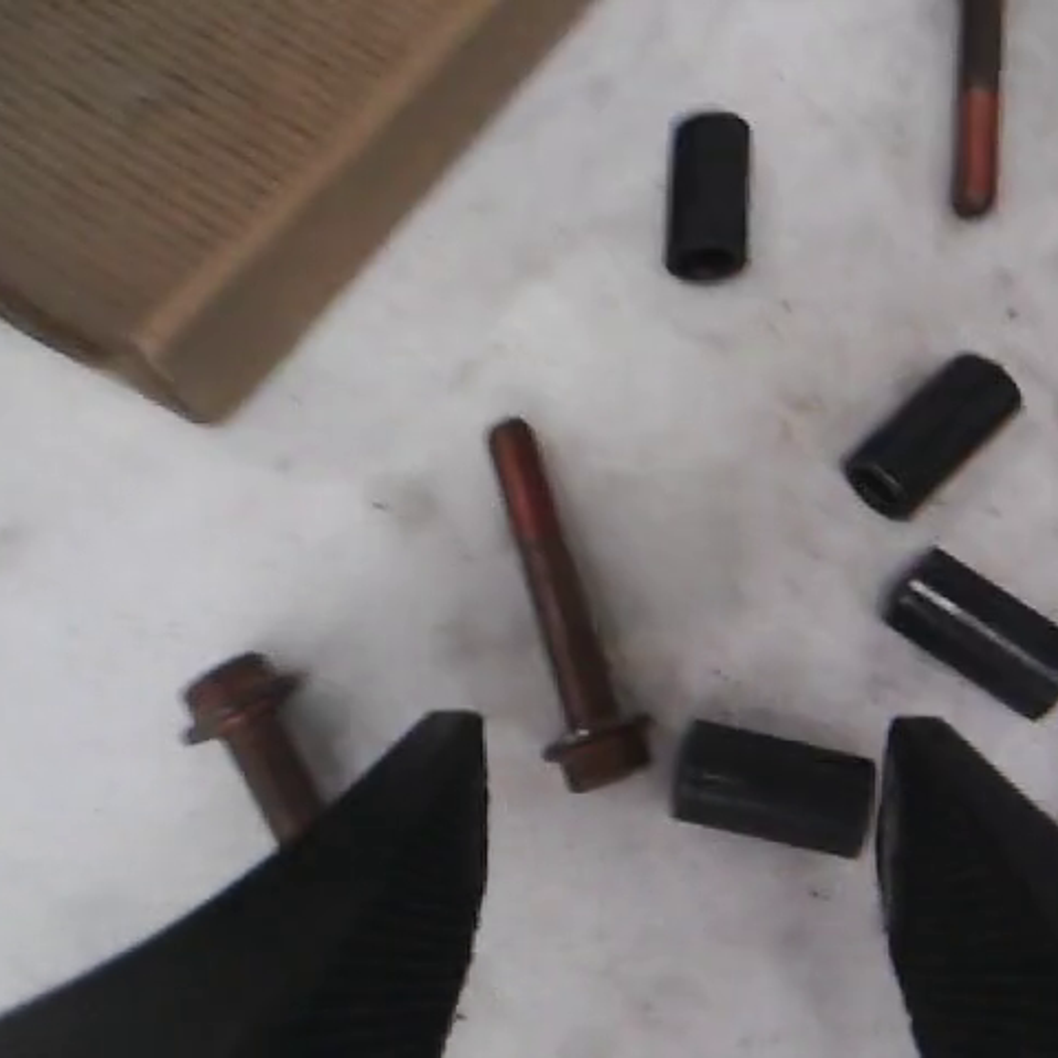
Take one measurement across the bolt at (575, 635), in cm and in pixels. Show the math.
Real size ≈ 6.1 cm
Opposite edges: (547, 475), (603, 785)
Apparent size = √((603 - 547)² + (785 - 475)²) = 315 px
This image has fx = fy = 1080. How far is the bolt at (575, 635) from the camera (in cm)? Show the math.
Depth = focal length × real size / apparent size = 1080 × 6.1 / 315 = 20.9 cm
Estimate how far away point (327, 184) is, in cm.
19.6
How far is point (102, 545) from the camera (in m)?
0.210
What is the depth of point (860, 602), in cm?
21.3
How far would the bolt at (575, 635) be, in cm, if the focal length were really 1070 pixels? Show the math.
Depth = focal length × real size / apparent size = 1070 × 6.1 / 315 = 20.7 cm
